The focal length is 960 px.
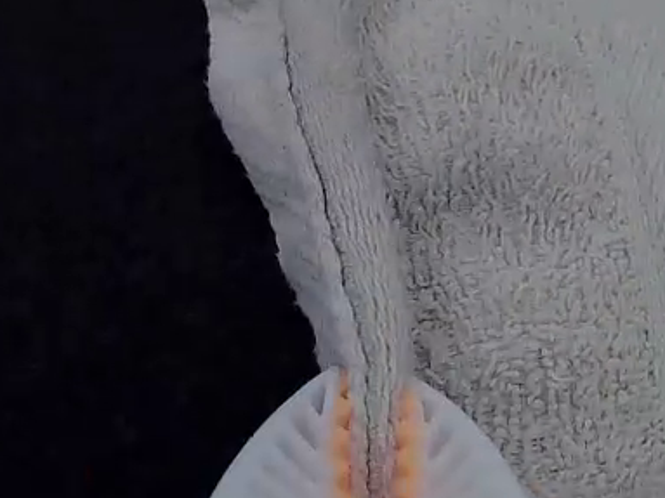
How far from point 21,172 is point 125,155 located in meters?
0.018

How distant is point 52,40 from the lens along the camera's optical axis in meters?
0.160

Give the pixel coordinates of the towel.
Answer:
(526, 181)

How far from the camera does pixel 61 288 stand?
0.141 m

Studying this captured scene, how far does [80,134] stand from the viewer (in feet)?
0.501

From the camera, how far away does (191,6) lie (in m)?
0.165

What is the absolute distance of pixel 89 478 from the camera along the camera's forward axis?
13.0cm

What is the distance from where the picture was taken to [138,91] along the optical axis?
0.157 m

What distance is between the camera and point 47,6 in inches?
6.42

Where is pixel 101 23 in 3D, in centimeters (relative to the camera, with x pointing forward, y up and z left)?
(16.2, 4.0, 4.2)

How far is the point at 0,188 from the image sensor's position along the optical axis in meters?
0.147

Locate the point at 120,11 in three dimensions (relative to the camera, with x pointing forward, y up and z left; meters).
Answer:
(0.164, 0.042, 0.038)
